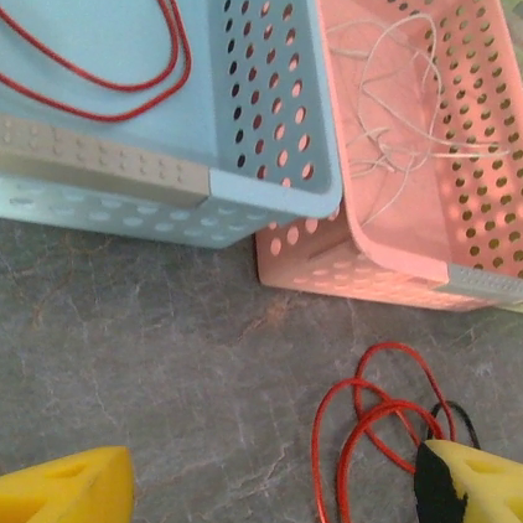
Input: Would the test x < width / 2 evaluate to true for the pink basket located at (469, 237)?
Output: no
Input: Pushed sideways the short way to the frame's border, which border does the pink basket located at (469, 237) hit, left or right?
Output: right
